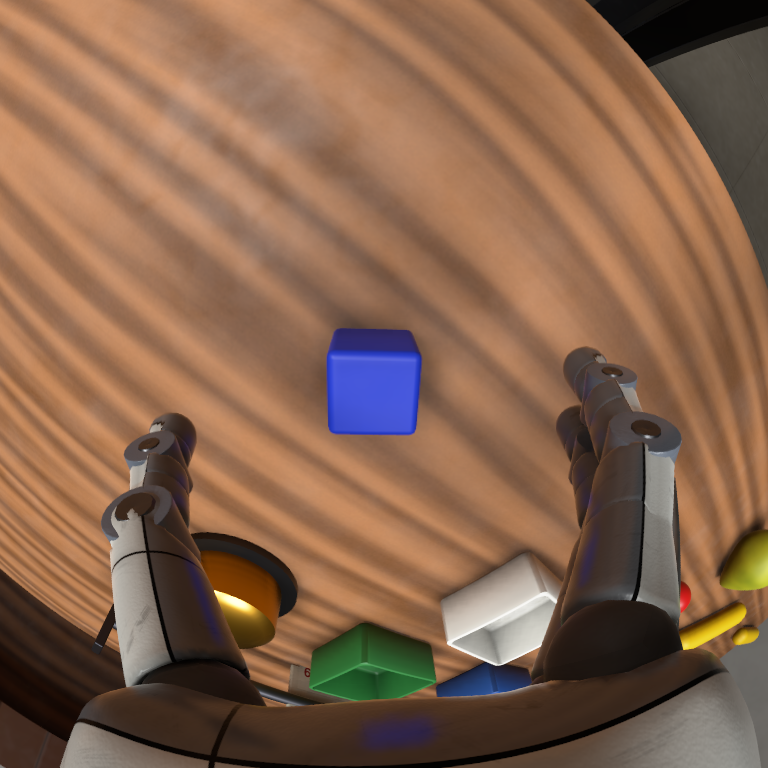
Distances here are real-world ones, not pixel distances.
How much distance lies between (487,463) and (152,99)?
0.321m

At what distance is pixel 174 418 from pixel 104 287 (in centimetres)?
14.8

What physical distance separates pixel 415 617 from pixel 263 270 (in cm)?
33.7

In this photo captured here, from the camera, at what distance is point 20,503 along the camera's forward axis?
267 mm

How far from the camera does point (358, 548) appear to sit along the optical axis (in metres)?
0.285

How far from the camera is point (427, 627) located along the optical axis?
0.340 metres

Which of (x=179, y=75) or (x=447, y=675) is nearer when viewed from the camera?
(x=179, y=75)

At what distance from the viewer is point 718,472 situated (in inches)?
11.20

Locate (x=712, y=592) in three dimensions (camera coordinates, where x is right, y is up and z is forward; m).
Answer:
(0.554, -0.352, 0.406)

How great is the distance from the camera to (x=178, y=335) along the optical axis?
0.210m

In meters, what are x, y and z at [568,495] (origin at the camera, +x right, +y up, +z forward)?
(0.148, -0.090, 0.274)

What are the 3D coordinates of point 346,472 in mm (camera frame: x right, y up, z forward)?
(-25, -60, 254)

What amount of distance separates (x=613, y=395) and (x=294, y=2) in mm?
247

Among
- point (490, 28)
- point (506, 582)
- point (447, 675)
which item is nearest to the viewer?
point (490, 28)

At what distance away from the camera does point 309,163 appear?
17.6 cm

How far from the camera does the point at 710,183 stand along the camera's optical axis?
0.177 meters

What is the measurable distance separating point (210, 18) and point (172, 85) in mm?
48

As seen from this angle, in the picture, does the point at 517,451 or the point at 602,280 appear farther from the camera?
the point at 517,451

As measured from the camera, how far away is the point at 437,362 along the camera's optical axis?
22.5 cm

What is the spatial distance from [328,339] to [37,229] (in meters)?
0.227

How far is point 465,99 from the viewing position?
164mm

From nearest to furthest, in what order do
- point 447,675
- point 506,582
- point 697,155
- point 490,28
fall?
point 490,28, point 697,155, point 506,582, point 447,675

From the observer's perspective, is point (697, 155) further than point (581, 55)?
Yes
